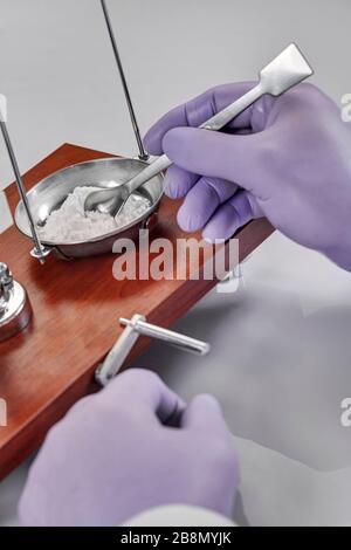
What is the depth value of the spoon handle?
Approximately 757mm.
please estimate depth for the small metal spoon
Approximately 738mm.
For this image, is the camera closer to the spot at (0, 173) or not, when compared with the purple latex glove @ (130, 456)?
No.
